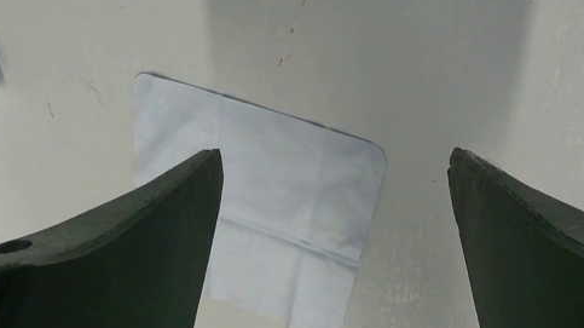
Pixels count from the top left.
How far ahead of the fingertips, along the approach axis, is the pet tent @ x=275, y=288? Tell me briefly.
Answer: No pet tent in view, so I can't say.
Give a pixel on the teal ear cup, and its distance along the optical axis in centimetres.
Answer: No teal ear cup in view, so I can't say.
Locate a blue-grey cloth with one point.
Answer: x=278, y=200
